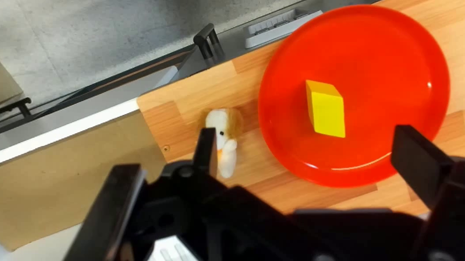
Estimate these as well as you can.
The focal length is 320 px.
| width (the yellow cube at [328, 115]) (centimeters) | 3.2 |
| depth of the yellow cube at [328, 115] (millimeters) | 277 |
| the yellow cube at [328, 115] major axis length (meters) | 0.050 |
